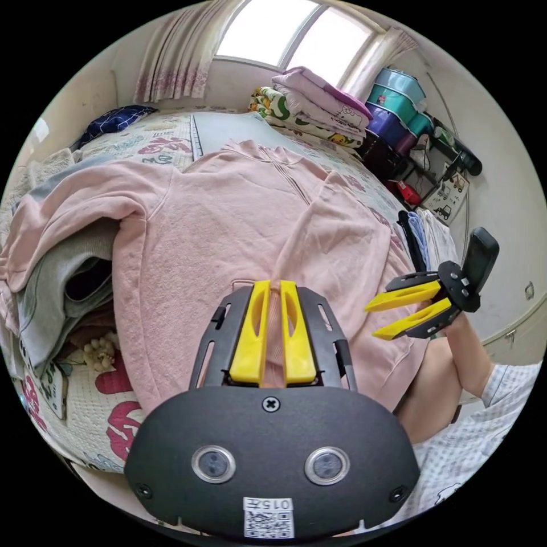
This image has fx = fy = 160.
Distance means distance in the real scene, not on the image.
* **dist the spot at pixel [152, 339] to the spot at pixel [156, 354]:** 0.7 in.
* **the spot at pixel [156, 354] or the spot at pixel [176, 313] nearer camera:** The spot at pixel [156, 354].
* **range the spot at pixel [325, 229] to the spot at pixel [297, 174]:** 9.8 in.
